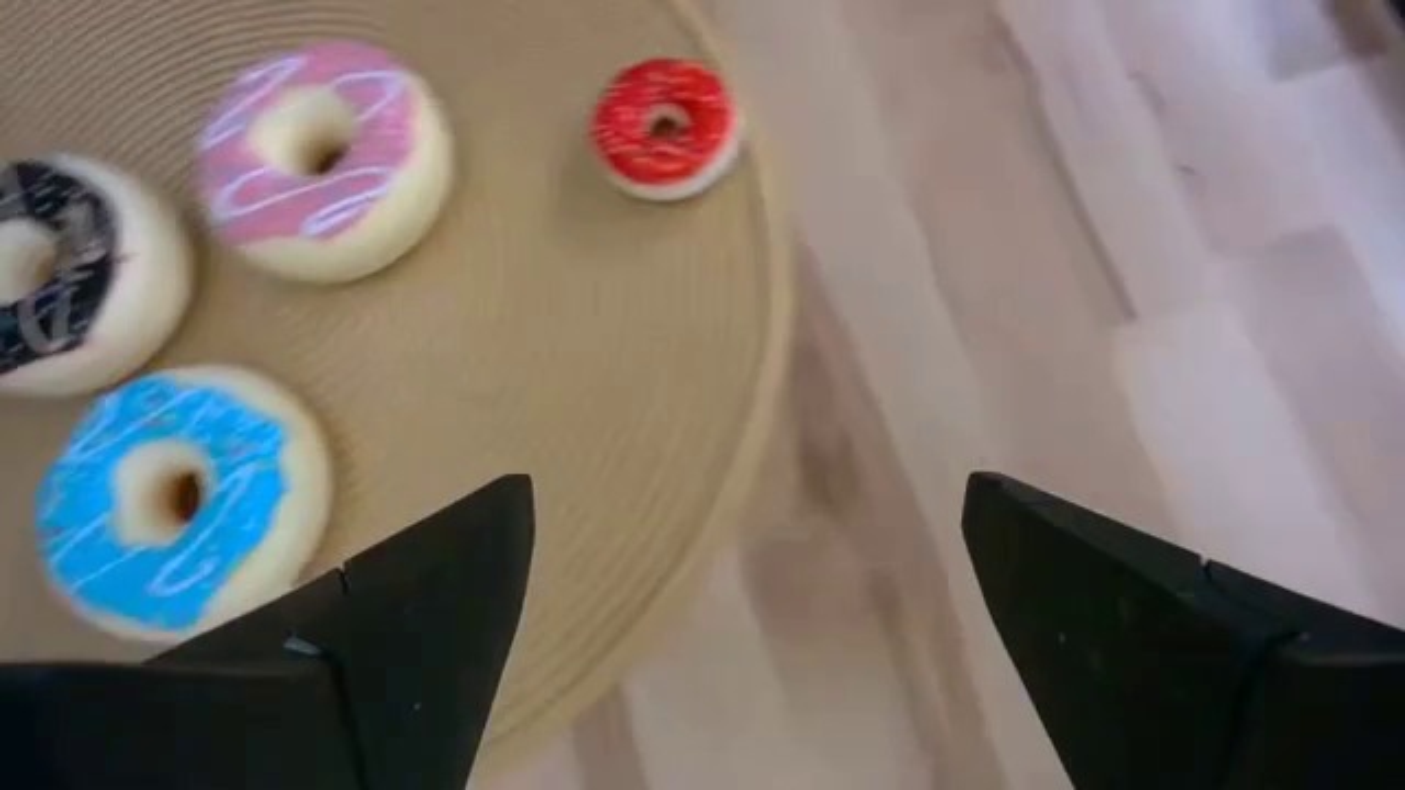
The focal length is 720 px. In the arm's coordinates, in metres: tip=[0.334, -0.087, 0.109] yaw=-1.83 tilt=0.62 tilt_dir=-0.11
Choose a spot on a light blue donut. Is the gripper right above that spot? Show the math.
Light blue donut: at (148, 584)
Where the gripper would land: (774, 546)
Error right in the picture ≈ -0.171 m
Error up in the picture ≈ -0.013 m
Picture right, in the arm's axes = (cos(yaw), sin(yaw)) = (cos(-1.83), sin(-1.83)) = (-0.256, -0.967)
Picture up, in the arm's axes = (-sin(yaw), cos(yaw)) = (0.967, -0.256)
Move = error right × picture right + error up × picture up = -0.171 × (-0.256, -0.967) + (-0.013) × (0.967, -0.256) = (0.031, 0.169) m
Target = tip + move = (0.334, -0.087) + (0.031, 0.169) = (0.365, 0.082) m
Length of the move = √(0.031² + 0.169²) = 0.172 m
Lined up (within 0.02 m)? 0.172 ≥ 0.02, so no
